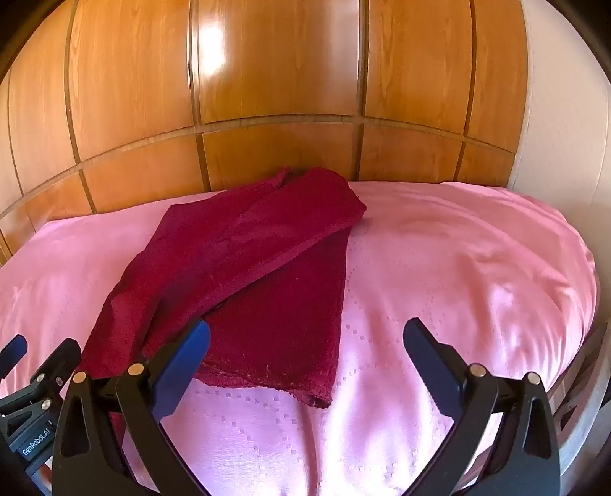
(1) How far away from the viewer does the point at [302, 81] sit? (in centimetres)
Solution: 40.1 centimetres
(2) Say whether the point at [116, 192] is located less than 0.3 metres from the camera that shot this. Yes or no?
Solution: no
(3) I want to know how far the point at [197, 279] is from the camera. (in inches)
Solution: 8.7 inches
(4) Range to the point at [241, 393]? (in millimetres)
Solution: 171 millimetres
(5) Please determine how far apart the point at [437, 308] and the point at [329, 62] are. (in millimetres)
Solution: 507 millimetres
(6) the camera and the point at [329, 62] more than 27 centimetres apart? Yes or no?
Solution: yes
